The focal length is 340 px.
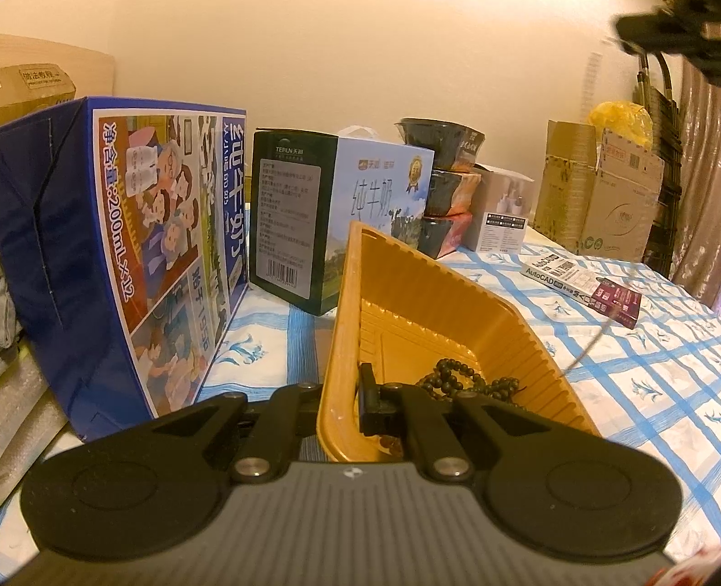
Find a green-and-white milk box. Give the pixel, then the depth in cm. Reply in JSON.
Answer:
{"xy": [315, 216], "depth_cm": 34.4}

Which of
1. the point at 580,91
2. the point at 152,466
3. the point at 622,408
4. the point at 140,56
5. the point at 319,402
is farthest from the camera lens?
the point at 580,91

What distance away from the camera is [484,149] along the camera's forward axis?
3.968 ft

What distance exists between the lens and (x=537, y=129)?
1.187 meters

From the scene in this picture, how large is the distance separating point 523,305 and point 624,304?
0.820 ft

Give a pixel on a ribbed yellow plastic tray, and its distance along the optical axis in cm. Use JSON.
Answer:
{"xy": [433, 289], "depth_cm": 34.0}

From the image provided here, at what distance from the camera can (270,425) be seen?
0.251 feet

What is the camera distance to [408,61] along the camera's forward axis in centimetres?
101.6

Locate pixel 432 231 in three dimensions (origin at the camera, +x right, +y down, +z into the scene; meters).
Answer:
(0.129, -0.109, 0.591)

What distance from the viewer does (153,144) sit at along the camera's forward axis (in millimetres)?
146

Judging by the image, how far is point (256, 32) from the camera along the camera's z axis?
0.883 metres

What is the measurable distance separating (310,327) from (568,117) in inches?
60.04

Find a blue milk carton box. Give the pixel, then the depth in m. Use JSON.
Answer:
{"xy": [111, 252], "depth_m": 0.124}

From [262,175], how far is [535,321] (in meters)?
0.411

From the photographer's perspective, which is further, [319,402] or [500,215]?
[500,215]

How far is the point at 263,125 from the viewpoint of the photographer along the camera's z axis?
3.460 feet

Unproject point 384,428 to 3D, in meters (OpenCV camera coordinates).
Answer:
(0.007, 0.041, 0.097)

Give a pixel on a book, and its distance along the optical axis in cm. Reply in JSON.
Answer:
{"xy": [579, 280], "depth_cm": 57.5}

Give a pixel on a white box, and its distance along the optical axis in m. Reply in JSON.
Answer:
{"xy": [502, 211], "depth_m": 0.670}

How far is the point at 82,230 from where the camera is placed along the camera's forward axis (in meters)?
0.109

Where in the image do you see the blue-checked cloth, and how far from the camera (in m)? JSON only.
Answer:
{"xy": [634, 385], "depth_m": 0.311}

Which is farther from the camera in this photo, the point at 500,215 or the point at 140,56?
the point at 140,56

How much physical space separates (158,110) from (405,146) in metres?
0.340
